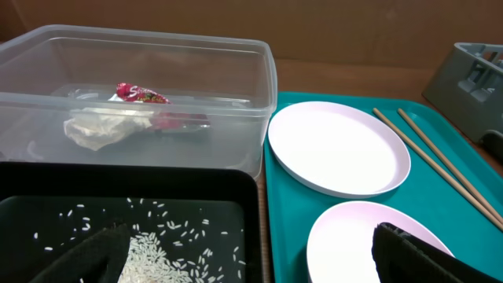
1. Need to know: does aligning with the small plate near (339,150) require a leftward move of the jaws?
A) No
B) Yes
A)
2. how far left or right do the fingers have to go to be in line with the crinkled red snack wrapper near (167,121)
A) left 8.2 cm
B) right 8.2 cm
A)
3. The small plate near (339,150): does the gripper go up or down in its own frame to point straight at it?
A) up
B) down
B)
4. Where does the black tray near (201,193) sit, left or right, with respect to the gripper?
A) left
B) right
A)
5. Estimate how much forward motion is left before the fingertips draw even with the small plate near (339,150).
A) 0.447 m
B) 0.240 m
B)
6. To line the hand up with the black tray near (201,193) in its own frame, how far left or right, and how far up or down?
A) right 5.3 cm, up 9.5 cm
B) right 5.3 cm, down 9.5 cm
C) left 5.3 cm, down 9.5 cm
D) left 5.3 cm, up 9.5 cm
C)
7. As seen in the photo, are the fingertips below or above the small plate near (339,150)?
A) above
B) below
B)
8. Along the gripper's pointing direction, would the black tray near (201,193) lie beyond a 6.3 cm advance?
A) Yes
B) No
A)
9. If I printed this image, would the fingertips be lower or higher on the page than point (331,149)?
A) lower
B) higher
A)
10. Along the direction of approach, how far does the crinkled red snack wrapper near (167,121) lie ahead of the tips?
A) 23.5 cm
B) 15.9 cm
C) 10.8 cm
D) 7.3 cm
B)
